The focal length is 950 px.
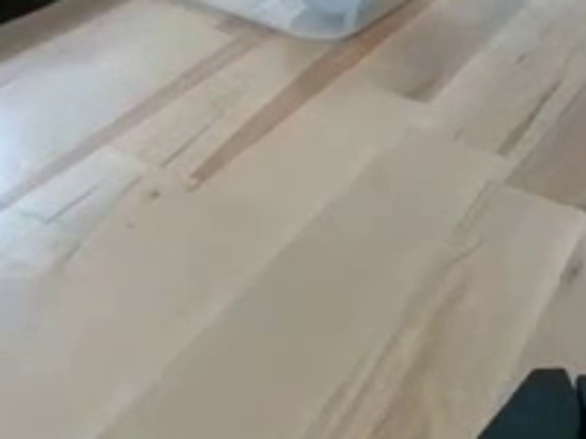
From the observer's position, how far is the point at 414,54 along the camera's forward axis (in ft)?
1.633

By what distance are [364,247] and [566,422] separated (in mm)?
269

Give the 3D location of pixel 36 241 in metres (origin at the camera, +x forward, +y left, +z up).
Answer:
(0.347, 0.084, -0.008)

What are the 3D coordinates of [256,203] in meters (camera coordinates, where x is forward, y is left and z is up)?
(0.374, 0.012, 0.006)

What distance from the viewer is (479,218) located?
377mm

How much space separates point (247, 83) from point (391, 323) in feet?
0.561

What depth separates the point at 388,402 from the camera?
292mm

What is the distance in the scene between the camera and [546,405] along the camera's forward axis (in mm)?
91

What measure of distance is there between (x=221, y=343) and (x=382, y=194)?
0.107 meters

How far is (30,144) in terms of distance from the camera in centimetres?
39.5

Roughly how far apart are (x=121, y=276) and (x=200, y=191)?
0.185 ft

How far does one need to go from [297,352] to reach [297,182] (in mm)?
98

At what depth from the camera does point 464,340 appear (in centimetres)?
31.6

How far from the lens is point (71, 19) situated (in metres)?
0.492

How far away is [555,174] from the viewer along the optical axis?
1.341 ft

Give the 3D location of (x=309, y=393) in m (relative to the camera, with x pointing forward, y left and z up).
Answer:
(0.293, -0.006, -0.053)

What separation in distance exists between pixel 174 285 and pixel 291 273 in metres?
0.039

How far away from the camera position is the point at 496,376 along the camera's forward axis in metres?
0.302
